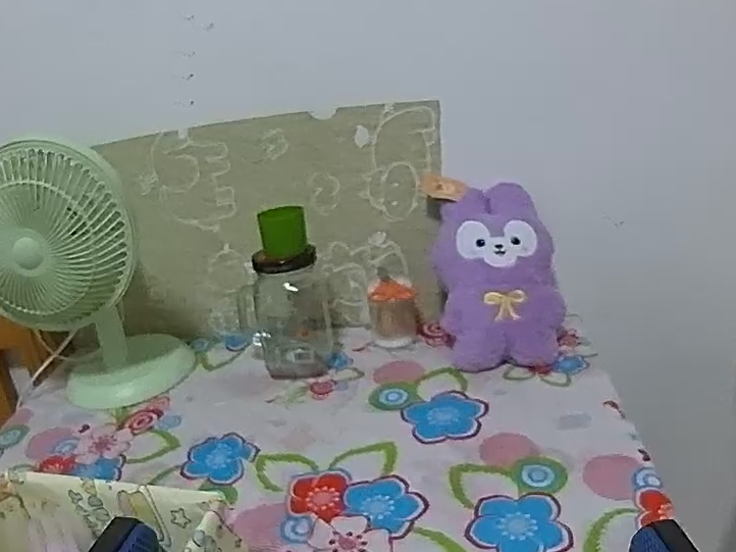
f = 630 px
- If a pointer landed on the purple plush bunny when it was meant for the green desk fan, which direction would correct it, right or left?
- Left
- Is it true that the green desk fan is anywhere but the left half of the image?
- No
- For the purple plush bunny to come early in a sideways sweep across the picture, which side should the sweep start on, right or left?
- Right
